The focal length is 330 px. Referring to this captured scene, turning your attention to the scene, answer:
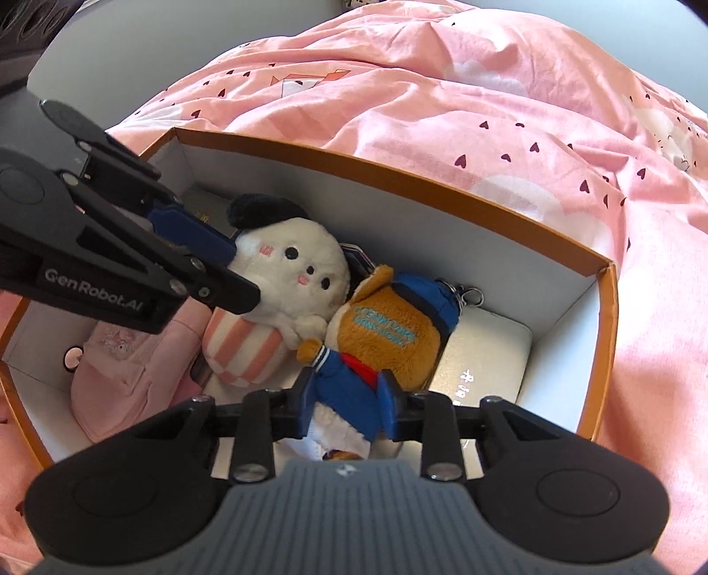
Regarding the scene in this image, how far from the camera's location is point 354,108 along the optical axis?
0.328m

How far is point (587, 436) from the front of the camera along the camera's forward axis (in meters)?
0.090

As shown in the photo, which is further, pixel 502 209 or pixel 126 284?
pixel 502 209

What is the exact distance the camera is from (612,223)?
22.4 centimetres

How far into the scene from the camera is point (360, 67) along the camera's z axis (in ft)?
1.373

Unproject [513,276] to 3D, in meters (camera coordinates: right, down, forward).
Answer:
(0.091, -0.011, 0.167)

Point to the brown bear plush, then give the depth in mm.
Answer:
[385, 341], 176 mm

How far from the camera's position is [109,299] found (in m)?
0.075

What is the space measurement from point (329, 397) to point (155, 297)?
0.100m

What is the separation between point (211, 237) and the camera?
0.179 metres

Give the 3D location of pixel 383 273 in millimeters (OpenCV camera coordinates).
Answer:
(21, -14, 192)

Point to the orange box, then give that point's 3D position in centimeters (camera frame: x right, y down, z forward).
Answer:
(607,310), at (11.4, 0.6, 11.3)

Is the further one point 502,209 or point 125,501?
point 502,209

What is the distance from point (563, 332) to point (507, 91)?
15.74 inches

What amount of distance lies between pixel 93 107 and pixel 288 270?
4.423ft

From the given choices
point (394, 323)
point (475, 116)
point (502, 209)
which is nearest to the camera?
point (502, 209)

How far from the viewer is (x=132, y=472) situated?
4.9 cm

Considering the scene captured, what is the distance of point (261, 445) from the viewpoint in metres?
0.067

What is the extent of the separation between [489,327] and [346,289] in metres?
0.096
